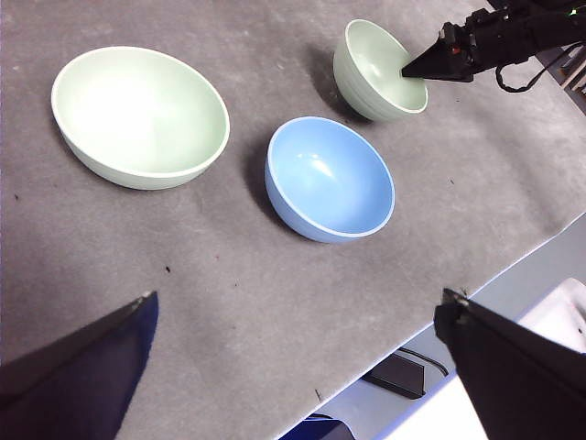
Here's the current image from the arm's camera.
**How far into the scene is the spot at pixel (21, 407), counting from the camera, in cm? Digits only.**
5.4

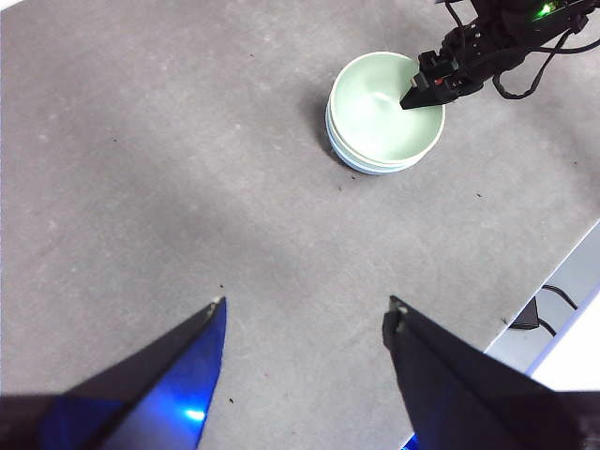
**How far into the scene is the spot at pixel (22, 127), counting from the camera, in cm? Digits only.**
55.1

